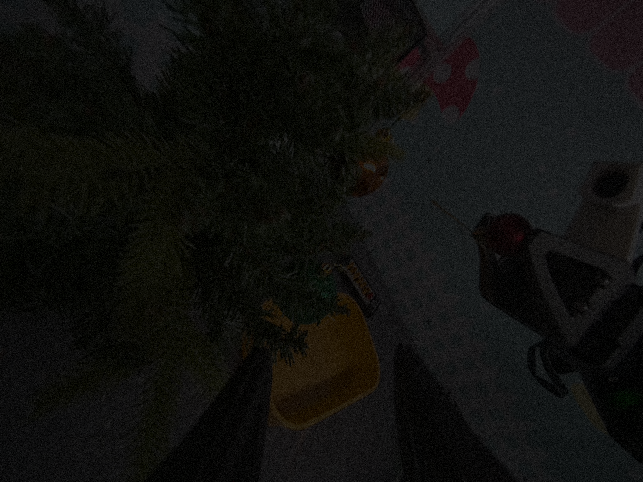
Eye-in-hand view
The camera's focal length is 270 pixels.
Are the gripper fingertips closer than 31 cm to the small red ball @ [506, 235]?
yes

